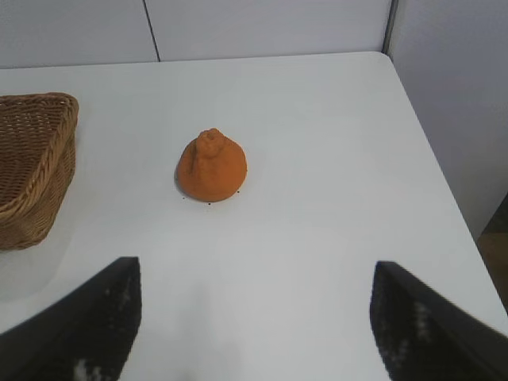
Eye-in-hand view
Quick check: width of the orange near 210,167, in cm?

Approx. 8 centimetres

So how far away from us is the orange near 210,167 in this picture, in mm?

Approx. 455 millimetres

